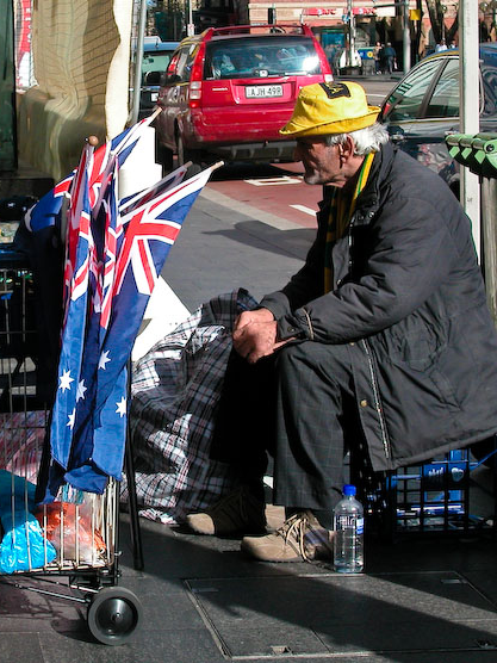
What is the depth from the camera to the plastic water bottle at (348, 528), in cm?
421.9
